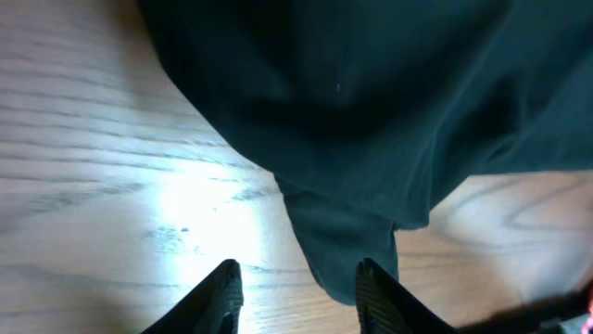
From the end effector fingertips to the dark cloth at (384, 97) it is ninety-seven millimetres.
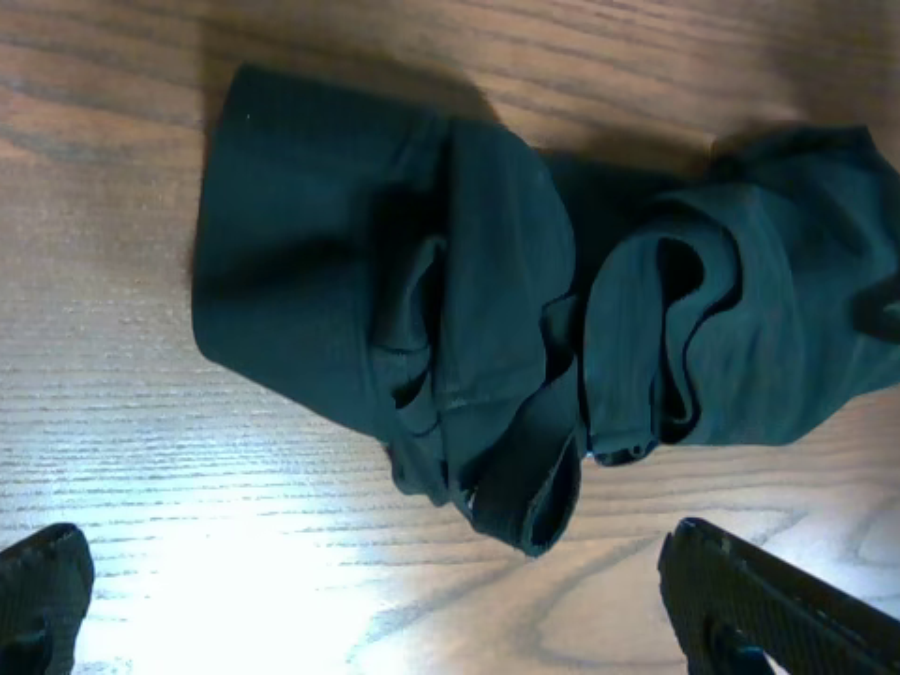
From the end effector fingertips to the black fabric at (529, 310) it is one hundred thirty-six millimetres.
